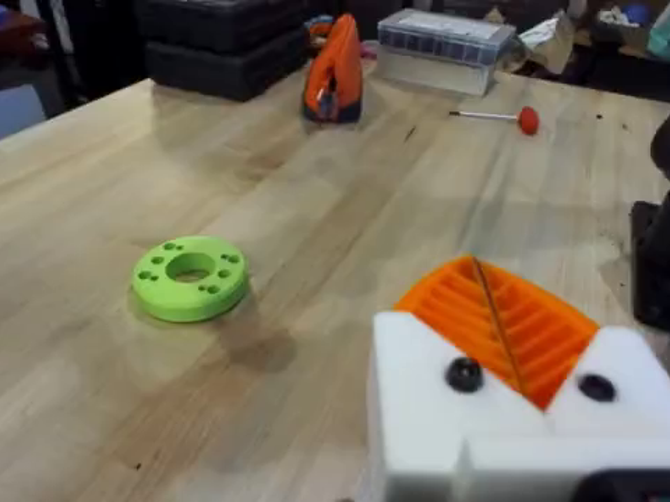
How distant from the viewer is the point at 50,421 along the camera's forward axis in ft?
1.040

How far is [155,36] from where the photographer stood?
2.410 feet

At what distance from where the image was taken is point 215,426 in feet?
1.047

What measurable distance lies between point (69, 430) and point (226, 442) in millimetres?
96

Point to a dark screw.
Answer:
[462, 375]

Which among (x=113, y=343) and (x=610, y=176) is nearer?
(x=113, y=343)

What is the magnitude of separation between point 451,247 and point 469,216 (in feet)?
0.204

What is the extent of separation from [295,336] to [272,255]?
0.102 metres

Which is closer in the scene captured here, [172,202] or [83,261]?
[83,261]

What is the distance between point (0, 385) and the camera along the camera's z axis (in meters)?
0.337

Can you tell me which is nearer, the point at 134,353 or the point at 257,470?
the point at 257,470

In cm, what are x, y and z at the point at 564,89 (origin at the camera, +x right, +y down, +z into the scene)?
(39.1, -27.5, 85.7)

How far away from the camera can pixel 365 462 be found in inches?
11.94

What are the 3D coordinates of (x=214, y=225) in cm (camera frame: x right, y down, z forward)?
(-11.6, -2.5, 49.3)

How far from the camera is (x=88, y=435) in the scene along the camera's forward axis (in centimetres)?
31.1

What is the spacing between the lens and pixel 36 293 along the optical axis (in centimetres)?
40.7

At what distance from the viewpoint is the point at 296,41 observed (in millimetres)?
837

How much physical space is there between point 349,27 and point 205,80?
0.718 ft
